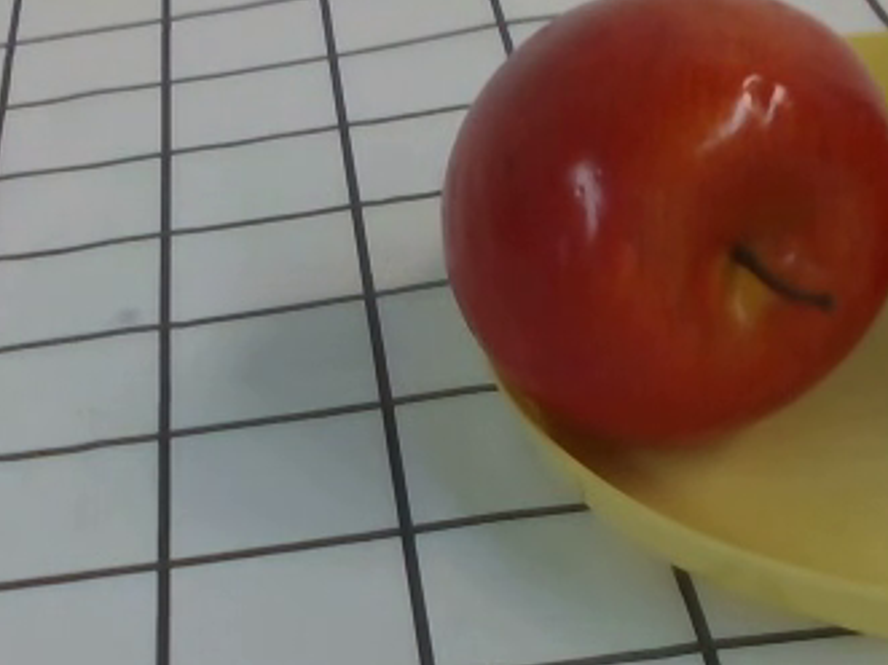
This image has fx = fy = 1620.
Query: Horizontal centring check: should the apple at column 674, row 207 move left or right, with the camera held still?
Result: left
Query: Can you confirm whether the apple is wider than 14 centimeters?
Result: Nope
